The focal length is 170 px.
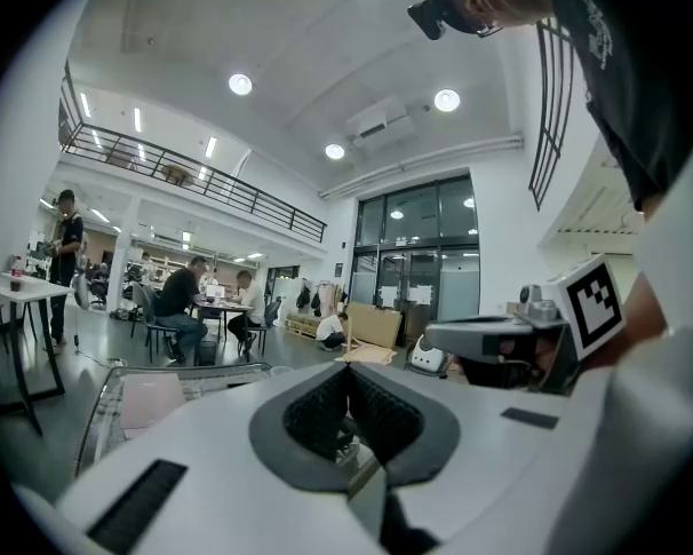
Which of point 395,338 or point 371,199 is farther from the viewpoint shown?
point 371,199

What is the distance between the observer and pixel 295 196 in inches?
204.96

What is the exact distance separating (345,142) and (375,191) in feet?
5.878

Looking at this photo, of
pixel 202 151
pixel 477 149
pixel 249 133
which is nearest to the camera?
pixel 477 149

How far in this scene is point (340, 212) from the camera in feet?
18.773

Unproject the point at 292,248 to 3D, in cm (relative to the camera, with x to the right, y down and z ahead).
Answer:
(-162.2, -86.1, 499.0)

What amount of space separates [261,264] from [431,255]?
7295 millimetres

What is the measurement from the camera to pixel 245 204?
12.828 feet

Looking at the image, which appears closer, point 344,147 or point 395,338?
point 395,338

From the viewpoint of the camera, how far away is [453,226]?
3717mm

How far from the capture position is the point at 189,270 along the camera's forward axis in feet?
5.045

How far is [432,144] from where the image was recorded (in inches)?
146.54

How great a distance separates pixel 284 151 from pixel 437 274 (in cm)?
553.2

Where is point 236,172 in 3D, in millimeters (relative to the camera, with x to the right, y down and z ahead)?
(-3539, -3420, 4502)

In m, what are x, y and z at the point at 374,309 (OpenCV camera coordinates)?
(0.705, 0.805, 4.264)

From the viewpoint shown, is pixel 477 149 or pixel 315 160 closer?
pixel 477 149

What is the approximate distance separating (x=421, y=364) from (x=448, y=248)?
3.175 metres

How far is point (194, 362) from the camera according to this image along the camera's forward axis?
4.403 ft

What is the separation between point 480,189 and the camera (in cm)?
313.5

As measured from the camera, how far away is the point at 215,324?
10.549ft

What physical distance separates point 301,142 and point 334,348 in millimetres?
6008

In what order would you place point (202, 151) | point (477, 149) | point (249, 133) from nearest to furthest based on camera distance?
point (477, 149) → point (249, 133) → point (202, 151)

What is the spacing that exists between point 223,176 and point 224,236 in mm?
1636
